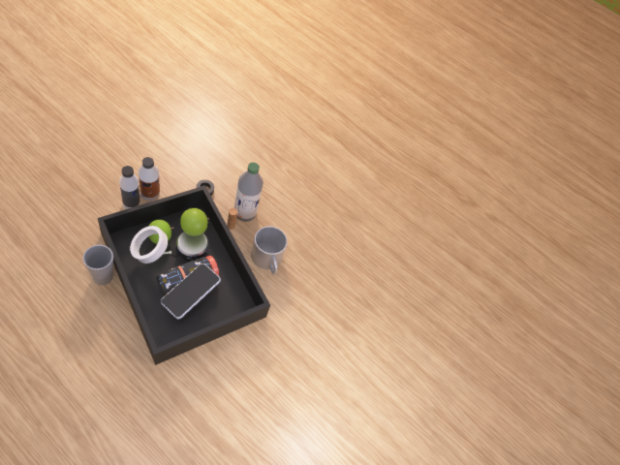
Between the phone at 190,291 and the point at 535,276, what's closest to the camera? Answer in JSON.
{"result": "phone at 190,291"}
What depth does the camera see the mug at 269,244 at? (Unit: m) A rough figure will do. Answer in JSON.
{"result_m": 1.4}
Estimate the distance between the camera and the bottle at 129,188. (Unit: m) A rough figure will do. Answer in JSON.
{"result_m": 1.3}
